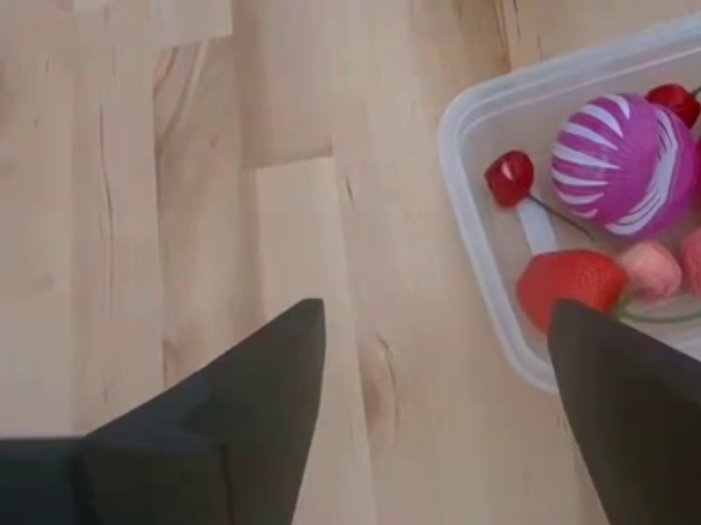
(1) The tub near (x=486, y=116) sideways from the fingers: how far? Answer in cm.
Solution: right 3.5 centimetres
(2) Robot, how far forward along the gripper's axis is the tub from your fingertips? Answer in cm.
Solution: 17.5 centimetres
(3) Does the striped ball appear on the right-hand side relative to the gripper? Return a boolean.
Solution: true
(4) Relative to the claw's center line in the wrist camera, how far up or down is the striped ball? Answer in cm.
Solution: up 0.2 centimetres
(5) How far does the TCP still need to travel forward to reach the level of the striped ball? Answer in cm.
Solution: 11.1 centimetres
